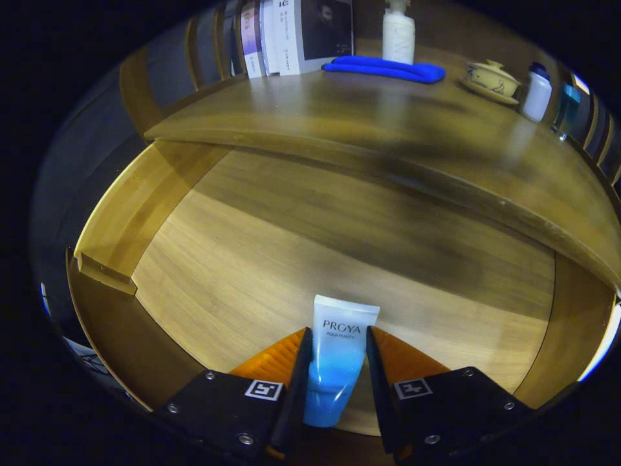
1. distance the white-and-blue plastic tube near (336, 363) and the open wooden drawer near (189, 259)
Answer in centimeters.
The white-and-blue plastic tube near (336, 363) and the open wooden drawer near (189, 259) sit about 16.7 centimeters from each other.
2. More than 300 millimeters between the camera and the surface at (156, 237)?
No.
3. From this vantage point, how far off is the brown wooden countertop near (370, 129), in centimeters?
The depth of the brown wooden countertop near (370, 129) is 7.7 centimeters.
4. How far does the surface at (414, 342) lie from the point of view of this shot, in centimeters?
The depth of the surface at (414, 342) is 12.0 centimeters.
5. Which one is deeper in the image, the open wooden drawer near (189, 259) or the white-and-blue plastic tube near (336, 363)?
Of the white-and-blue plastic tube near (336, 363) and the open wooden drawer near (189, 259), the one farther from the camera is the open wooden drawer.
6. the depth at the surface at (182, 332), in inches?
Along the camera's viewing axis, the surface at (182, 332) is 5.8 inches out.
